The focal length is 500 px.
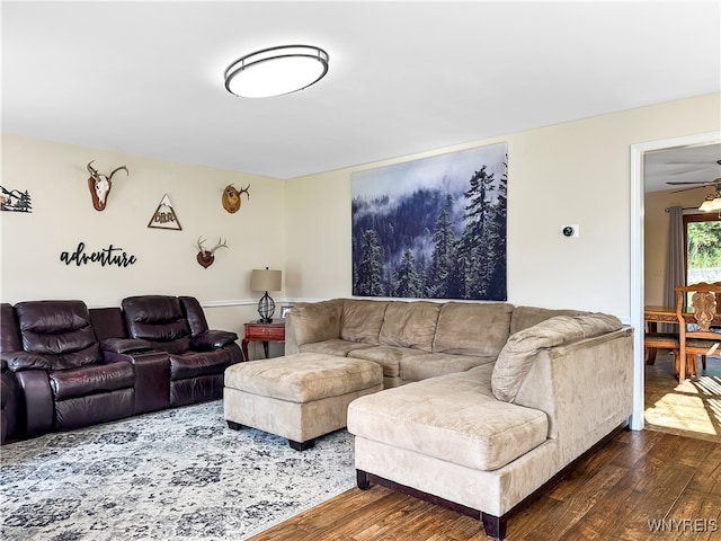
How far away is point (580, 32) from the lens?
2486 mm

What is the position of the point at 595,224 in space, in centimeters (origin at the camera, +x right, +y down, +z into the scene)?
(181, -35, 386)

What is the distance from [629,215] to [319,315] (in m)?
2.84

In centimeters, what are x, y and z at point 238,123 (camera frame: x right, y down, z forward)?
(-97, -116, 398)

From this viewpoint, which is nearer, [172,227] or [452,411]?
[452,411]

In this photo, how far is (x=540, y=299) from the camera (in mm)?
4172

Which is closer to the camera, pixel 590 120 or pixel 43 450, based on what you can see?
pixel 43 450

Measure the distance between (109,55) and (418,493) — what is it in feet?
9.09

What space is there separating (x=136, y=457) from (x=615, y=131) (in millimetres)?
4029

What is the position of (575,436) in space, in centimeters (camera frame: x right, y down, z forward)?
(115, 89, 268)

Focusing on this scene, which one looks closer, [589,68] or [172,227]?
[589,68]

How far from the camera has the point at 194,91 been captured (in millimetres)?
3279

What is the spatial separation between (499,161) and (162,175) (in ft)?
11.1

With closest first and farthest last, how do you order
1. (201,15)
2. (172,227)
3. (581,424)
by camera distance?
1. (201,15)
2. (581,424)
3. (172,227)

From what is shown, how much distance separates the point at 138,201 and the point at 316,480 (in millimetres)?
3519

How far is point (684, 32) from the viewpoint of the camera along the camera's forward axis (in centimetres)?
250

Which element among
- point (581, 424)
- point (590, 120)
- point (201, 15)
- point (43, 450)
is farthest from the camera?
point (590, 120)

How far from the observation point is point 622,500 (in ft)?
8.23

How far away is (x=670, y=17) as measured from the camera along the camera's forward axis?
235cm

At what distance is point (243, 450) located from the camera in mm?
3258

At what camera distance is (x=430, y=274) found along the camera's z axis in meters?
4.92

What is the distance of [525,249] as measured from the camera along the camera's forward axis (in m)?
4.26

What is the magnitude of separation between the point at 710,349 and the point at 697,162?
2.11 m
